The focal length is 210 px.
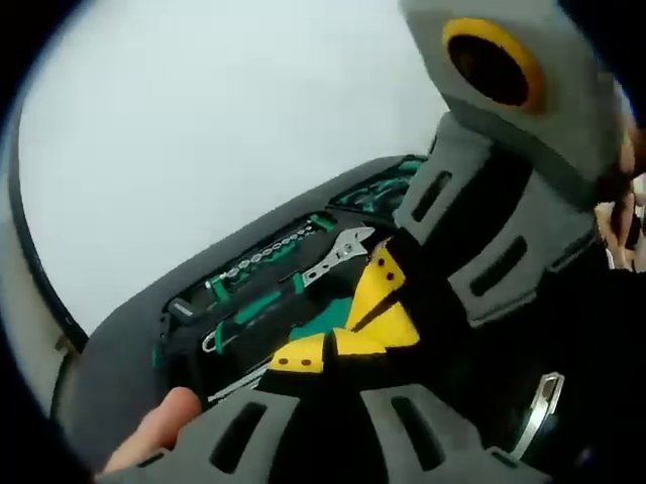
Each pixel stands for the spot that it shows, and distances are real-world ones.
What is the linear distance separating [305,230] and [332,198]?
116mm

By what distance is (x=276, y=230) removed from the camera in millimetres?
322

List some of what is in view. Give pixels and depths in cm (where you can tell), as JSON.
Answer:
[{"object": "adjustable wrench", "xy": [338, 252], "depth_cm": 21.0}, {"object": "white wall", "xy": [222, 121], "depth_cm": 43.3}, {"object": "black toolbox", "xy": [121, 353]}]

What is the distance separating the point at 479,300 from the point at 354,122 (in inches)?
29.07

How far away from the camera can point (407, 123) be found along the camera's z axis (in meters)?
0.816

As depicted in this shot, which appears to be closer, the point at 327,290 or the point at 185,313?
the point at 327,290

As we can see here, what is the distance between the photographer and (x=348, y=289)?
0.160m

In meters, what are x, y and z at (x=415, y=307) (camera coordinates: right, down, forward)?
(0.042, 0.031, 0.093)

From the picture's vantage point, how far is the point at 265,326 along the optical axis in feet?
0.492

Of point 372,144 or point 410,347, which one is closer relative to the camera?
point 410,347

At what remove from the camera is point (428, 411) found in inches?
1.68

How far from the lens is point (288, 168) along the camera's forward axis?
577mm

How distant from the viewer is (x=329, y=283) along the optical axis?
0.571 feet

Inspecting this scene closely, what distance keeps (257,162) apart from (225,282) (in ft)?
1.303

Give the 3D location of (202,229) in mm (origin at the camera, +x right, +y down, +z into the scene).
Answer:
(-320, -31, 478)

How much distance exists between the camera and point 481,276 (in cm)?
7.1

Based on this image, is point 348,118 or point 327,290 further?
point 348,118

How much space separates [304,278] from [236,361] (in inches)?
3.74
